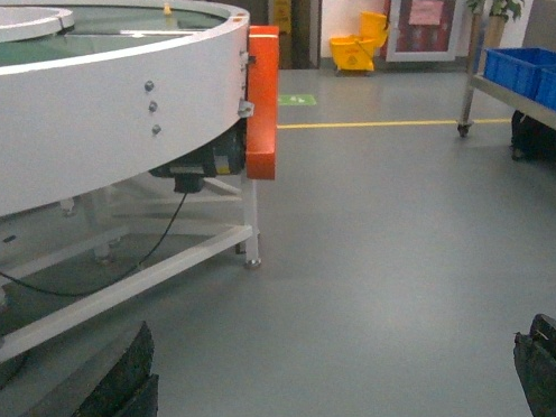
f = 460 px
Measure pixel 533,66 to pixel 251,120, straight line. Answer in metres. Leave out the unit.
1.625
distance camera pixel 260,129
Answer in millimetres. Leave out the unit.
1283
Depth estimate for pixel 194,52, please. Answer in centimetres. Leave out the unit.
100.3
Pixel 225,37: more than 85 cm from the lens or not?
Yep
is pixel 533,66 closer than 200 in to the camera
Yep
